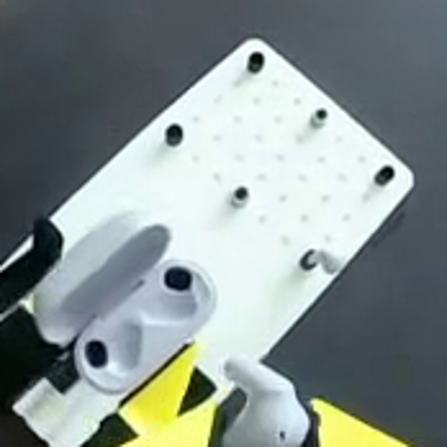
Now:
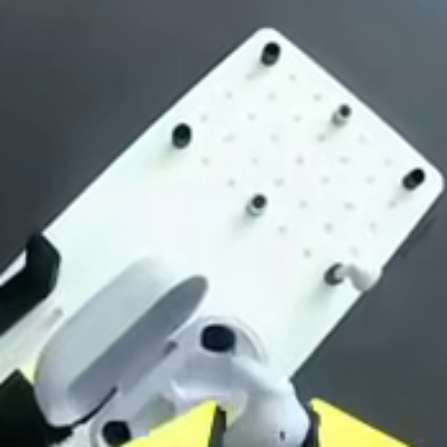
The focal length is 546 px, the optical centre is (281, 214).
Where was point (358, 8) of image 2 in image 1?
[339, 21]
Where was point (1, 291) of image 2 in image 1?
[10, 268]
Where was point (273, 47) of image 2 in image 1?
[258, 56]
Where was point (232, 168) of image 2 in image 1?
[219, 164]
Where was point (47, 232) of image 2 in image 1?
[52, 218]
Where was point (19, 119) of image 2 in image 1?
[29, 119]
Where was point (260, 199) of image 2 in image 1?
[243, 191]
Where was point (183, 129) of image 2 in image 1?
[175, 129]
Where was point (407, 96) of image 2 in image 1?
[382, 101]
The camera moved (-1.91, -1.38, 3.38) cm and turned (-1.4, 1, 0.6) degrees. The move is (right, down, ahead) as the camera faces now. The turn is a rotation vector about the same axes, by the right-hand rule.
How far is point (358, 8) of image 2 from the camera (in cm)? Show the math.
Same point in image 1: (339, 21)
Lens distortion: too large to triangulate
Depth by eye ≈ 37.4 cm
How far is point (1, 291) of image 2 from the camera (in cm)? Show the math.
Same point in image 1: (10, 268)
Lens distortion: too large to triangulate
Depth by eye ≈ 26.0 cm
